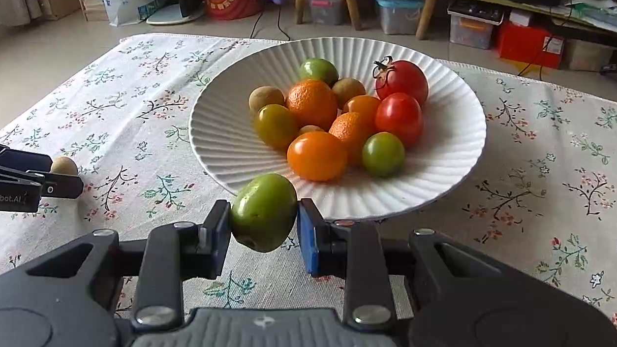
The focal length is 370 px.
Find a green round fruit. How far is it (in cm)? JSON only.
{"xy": [264, 210], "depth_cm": 12.9}
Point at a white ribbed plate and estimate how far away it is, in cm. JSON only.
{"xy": [453, 163], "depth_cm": 19.7}
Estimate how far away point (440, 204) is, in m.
0.219
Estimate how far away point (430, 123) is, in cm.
24.8
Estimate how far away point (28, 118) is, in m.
0.378
